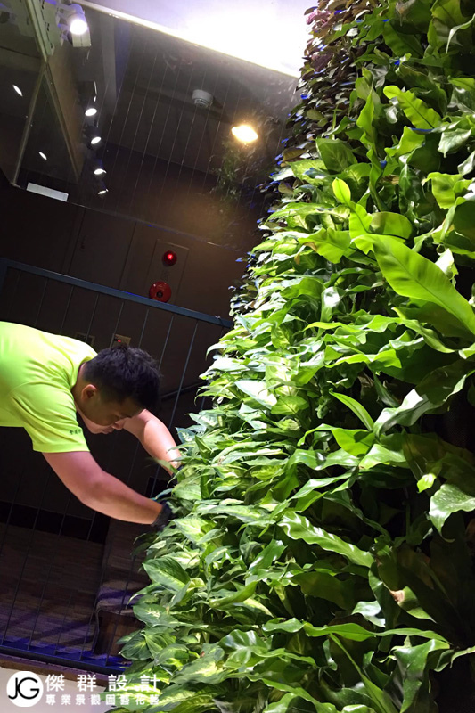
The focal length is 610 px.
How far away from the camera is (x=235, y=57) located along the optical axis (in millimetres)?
3906

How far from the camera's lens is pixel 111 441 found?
344 cm

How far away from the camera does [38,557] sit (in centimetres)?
312

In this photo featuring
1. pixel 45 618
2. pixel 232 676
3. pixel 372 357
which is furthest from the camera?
pixel 45 618

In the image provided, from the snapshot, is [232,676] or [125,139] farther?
[125,139]

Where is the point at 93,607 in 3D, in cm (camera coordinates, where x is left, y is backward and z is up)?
(69, -291, -120)

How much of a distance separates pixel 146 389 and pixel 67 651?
1.25m

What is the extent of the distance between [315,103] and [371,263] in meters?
1.54

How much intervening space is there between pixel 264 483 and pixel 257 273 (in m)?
0.58

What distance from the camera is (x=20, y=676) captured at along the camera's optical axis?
235 centimetres

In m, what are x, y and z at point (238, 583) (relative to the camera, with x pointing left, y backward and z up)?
(0.00, -1.00, -0.37)

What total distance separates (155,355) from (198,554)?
2.89 m

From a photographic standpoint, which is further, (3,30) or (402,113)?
(3,30)

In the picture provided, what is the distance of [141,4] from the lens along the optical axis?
368 centimetres

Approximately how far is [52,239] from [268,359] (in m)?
3.27

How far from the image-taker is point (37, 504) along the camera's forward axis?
313 centimetres

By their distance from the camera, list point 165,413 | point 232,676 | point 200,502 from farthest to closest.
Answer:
point 165,413
point 200,502
point 232,676

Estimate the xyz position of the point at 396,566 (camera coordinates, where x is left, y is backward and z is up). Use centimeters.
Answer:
(-17, -67, -23)

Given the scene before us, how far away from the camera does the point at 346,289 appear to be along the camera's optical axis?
3.06ft

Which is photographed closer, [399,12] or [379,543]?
[379,543]

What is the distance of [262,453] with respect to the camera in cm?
98

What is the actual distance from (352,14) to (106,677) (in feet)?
8.73

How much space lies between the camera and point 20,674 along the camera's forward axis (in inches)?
93.0
